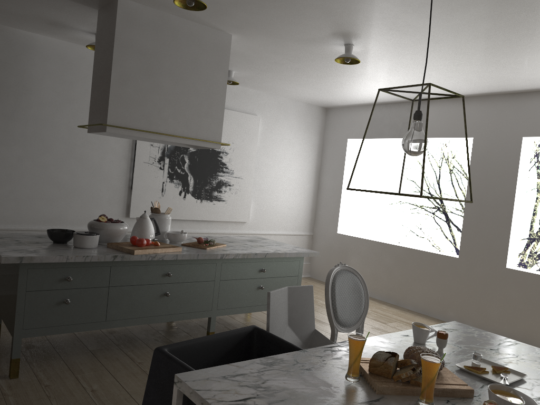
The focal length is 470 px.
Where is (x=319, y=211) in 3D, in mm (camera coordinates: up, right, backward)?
(-129, 688, -6529)

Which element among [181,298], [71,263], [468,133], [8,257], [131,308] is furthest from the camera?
[468,133]

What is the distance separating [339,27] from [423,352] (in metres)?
2.28

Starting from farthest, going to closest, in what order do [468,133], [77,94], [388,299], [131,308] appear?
[388,299] → [468,133] → [77,94] → [131,308]

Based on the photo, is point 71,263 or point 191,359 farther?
point 71,263

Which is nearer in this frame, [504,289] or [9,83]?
[9,83]

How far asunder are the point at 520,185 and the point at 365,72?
1866 mm

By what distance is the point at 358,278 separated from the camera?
286cm

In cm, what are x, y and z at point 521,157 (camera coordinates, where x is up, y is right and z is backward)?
(43, 241, -448)

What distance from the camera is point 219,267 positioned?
3449mm

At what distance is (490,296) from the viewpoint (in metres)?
4.60

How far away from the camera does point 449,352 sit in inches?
83.6

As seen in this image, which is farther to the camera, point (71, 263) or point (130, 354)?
point (130, 354)

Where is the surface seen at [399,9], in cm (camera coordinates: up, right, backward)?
(115, 78, -279)

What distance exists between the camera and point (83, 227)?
464 centimetres

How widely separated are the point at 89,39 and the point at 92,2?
1039 millimetres

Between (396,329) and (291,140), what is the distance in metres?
2.83

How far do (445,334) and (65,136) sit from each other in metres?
3.81

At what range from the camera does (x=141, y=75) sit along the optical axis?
3.22m

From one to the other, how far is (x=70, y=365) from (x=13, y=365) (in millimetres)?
350

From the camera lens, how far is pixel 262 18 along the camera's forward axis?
3195mm

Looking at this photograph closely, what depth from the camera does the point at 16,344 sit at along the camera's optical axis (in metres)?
2.65

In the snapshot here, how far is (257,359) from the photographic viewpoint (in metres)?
1.80
